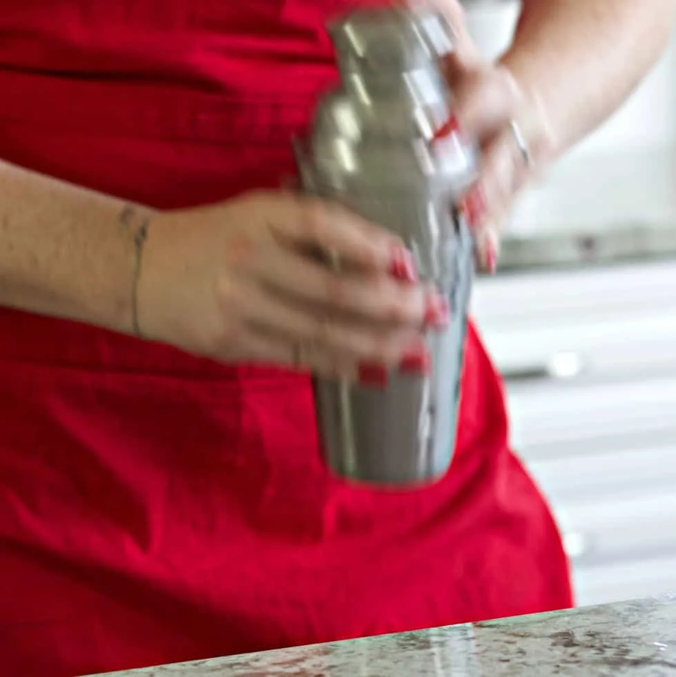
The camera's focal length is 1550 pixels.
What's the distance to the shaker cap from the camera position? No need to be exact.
24 in.
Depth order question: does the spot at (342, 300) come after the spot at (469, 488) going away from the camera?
No.
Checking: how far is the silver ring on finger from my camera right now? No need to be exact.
28 in.
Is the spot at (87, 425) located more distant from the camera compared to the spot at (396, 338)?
Yes.
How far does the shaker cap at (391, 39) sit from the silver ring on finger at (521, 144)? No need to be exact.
5 in.
